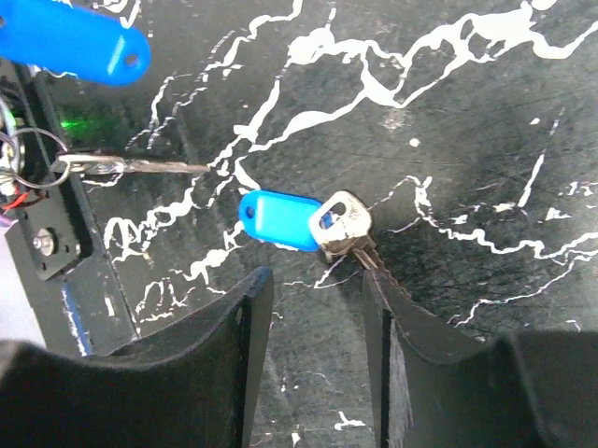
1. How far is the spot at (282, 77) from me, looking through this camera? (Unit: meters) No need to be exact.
Close to 0.17 m.
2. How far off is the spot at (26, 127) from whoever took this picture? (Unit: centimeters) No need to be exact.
Roughly 29 cm.
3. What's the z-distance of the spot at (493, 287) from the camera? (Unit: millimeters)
It's 133 mm away.
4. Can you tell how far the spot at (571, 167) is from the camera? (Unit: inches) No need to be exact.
That's 5 in.
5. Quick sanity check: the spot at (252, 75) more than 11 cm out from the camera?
yes
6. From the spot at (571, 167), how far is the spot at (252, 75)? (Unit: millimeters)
About 130 mm apart.
